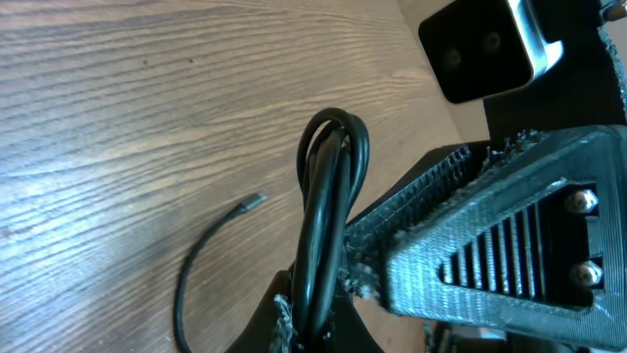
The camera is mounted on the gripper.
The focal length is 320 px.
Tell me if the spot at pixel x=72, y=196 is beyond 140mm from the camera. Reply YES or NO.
YES
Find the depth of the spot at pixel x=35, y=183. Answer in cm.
18.5cm
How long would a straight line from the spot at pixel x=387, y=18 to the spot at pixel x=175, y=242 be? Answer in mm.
687mm
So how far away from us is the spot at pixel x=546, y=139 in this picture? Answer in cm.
10.0cm
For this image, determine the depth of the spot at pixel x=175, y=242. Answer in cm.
23.3cm
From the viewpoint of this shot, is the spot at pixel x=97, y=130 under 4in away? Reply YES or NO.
NO
